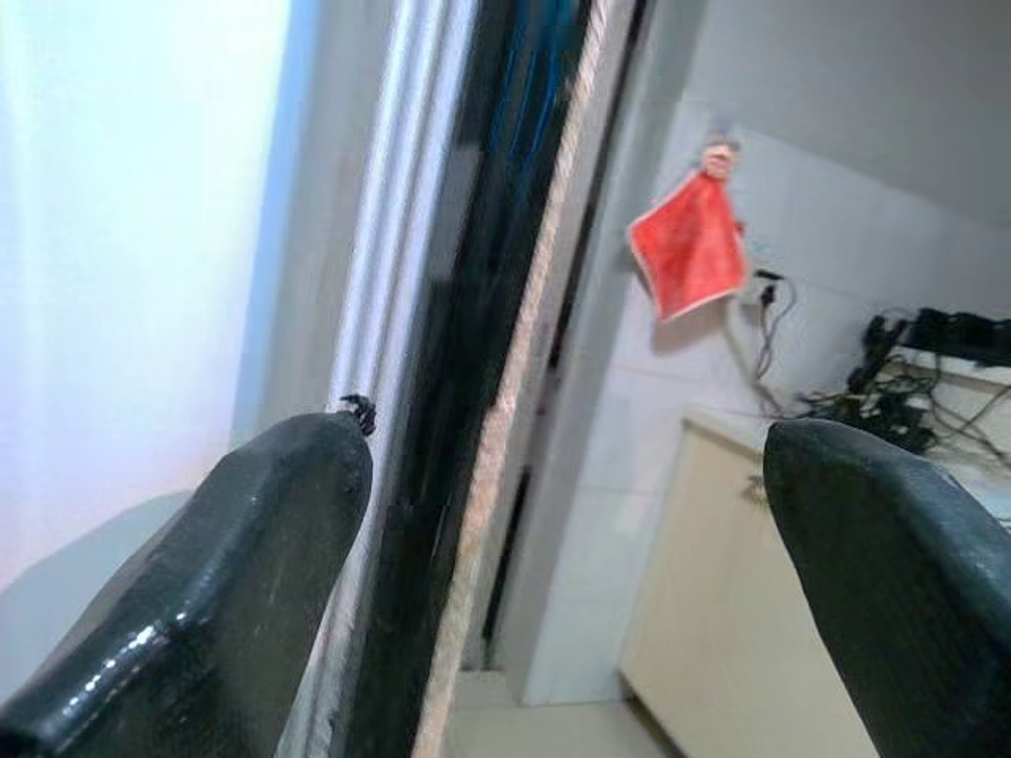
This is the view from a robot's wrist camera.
Query: Does the width of the red cloth at (686, 243) exceed 19 centimetres?
Result: no
Query: How far does the camera sit from the red cloth at (686, 243)? Round it.
Result: 95 centimetres
